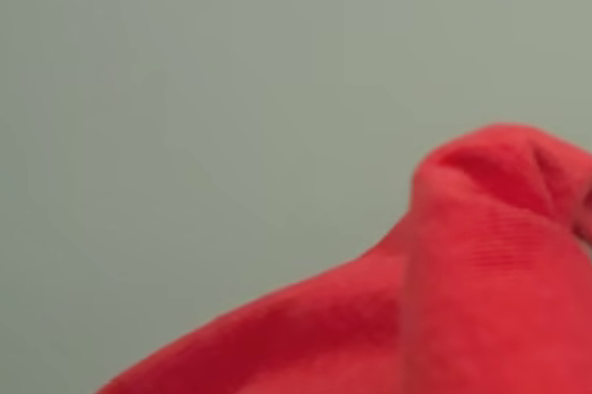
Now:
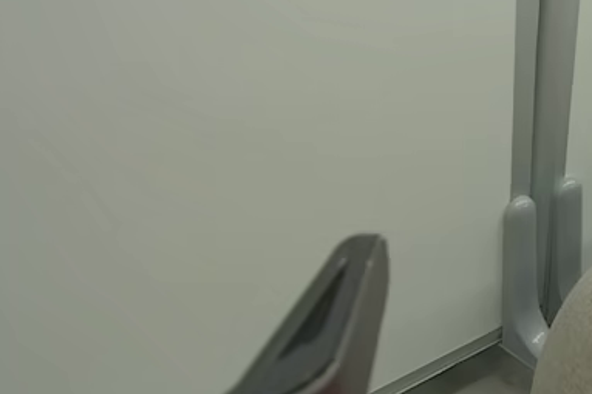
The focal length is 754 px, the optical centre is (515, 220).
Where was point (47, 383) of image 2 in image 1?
out of view
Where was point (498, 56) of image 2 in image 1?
out of view
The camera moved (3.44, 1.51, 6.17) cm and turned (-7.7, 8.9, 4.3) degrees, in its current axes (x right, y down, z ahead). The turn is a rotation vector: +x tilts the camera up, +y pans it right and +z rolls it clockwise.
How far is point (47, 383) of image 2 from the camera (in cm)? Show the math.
Same point in image 1: out of view, so can't triangulate
Depth by eye ~ 50.8 cm
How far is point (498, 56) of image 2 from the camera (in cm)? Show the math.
Same point in image 1: out of view, so can't triangulate
Depth by eye ~ 68.6 cm
